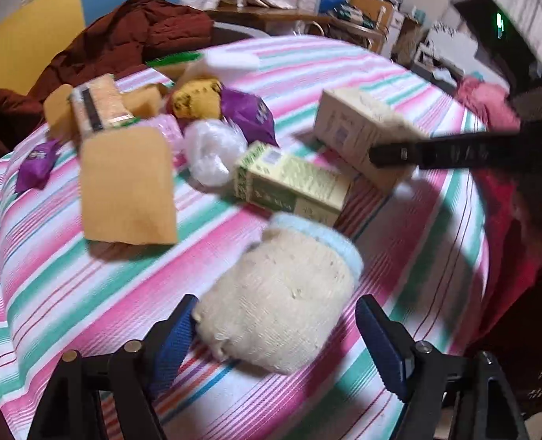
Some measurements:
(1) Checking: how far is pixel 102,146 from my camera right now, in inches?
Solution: 4.5 inches.
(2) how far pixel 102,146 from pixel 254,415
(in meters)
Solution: 0.171 meters.
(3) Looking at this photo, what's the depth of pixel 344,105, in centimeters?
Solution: 17.7 centimeters.
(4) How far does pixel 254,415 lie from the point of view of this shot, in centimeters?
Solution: 9.1 centimeters.
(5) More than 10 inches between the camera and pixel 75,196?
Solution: No.
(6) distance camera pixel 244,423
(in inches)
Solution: 3.5 inches.
